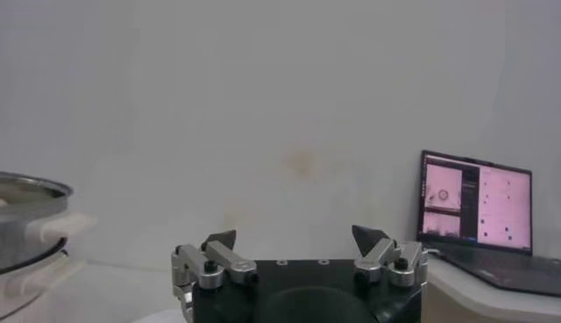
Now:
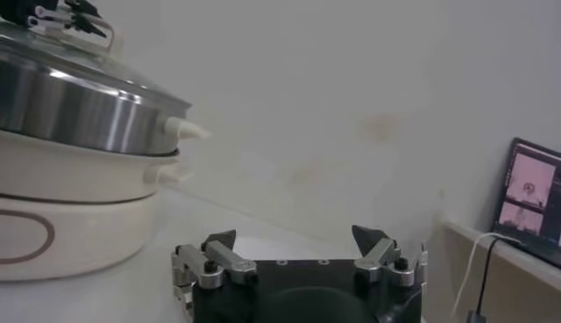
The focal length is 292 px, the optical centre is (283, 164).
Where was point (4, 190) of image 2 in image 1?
out of view
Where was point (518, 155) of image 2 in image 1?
[428, 166]
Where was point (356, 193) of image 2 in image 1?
[287, 230]
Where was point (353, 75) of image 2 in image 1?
[262, 117]
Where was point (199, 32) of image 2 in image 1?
[100, 98]
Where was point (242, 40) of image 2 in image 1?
[145, 101]
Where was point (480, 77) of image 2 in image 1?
[380, 101]
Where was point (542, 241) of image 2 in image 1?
[463, 242]
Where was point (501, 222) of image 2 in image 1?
[425, 231]
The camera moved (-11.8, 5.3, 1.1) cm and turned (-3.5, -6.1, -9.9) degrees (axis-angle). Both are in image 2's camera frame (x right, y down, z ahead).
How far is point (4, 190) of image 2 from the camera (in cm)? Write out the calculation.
Same point in image 1: out of view, so can't triangulate
Estimated depth ≈ 25.3 cm
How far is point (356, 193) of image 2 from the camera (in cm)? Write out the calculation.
Same point in image 1: (287, 230)
Lens distortion: small
Corrected for the turn = (287, 230) rotated by (3.5, 6.1, 9.9) degrees = (308, 214)
Parallax in x = 308 - 356 = -48 px
Pixels from centre = 308 - 283 = 25 px
Depth = (focal length × move right - pixels from centre × move ahead) / parallax = (292 × (-11.8) - 25 × 1.1) / (-48) = (-3445.6 - 27.5) / (-48) = -3473.1 / (-48) = 72.4 cm
